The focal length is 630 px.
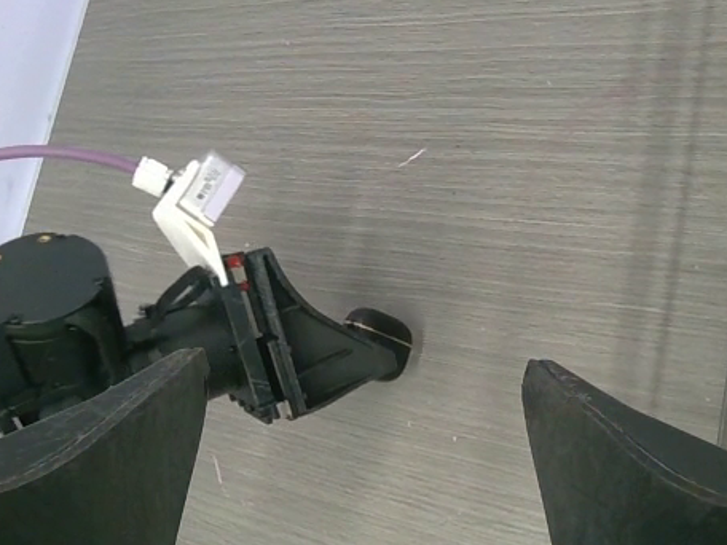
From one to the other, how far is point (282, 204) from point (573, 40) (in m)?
0.26

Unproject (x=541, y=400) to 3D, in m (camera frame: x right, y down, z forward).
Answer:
(0.039, 0.028, 0.134)

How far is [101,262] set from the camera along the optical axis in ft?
0.94

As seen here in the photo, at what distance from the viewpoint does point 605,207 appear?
41.8cm

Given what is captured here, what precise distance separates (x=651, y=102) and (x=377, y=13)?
238 mm

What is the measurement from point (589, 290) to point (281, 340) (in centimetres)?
20.6

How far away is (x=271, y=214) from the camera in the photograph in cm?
53.2

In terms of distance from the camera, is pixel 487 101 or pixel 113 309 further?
pixel 487 101

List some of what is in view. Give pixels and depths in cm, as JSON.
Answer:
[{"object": "case", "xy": [383, 337], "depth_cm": 42.0}]

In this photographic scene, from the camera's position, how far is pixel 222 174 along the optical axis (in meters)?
0.35

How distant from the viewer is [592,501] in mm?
102

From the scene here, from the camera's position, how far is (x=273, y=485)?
473 mm

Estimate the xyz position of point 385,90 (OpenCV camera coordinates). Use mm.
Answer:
(18, -147, 513)

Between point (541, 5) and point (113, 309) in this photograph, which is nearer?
point (113, 309)

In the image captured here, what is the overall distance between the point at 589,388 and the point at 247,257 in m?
0.25

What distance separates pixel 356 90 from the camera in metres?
0.53

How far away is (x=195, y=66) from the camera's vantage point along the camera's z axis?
24.08 inches

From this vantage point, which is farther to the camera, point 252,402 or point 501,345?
point 501,345
